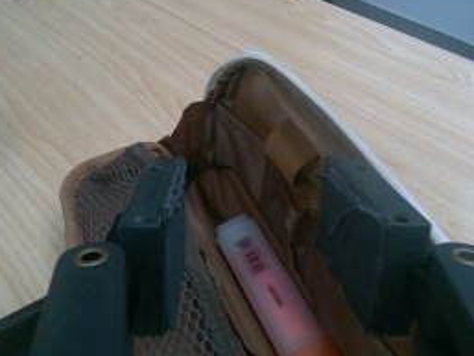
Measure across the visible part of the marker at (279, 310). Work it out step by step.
Actual size ≈ 2.4 cm
Endpoints: (261, 322), (302, 297)
Size in pixels = √((302 − 261)² + (322 − 297)²) = 48 px
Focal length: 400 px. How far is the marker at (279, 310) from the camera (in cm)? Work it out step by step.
Depth = focal length × actual size / size in pixels = 400 × 2.4 / 48 = 20.0 cm
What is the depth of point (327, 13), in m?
0.469
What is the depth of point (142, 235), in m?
0.073
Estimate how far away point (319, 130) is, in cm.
15.6
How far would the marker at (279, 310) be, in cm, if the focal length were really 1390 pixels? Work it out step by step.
Depth = focal length × actual size / size in pixels = 1390 × 2.4 / 48 = 69.5 cm
